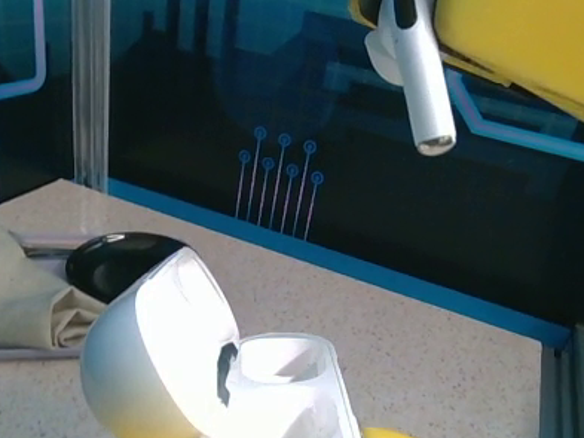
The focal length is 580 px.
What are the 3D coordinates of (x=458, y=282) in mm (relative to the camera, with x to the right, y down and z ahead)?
(218, 85, 760)

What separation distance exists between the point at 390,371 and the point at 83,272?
341 millimetres

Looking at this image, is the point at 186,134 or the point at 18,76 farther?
the point at 186,134

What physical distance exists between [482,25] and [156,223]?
73.4cm

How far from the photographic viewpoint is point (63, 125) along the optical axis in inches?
33.38

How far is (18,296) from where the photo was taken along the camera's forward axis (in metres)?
0.554

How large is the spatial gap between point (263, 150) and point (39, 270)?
0.339m

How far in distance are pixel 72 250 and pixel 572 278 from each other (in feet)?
1.981

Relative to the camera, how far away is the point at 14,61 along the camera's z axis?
0.736m

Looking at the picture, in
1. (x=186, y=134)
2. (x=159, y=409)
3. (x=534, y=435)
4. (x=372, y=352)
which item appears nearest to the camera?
(x=159, y=409)

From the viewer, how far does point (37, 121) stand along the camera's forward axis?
0.800m

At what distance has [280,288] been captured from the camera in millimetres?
686

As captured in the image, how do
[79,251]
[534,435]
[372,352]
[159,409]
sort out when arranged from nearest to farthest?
[159,409]
[534,435]
[372,352]
[79,251]

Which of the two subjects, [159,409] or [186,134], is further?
[186,134]

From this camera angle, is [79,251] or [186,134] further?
[186,134]

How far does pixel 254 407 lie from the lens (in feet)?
0.244

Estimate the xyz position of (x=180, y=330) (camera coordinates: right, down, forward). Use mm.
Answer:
(-15, 15, 75)

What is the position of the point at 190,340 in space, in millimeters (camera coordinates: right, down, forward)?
(-13, 16, 75)

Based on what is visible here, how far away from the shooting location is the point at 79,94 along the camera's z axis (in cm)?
85.0

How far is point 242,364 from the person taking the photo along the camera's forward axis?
8.4 cm

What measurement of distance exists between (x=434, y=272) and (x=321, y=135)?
0.234 m

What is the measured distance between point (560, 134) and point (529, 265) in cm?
16.4

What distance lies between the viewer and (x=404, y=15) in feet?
0.286
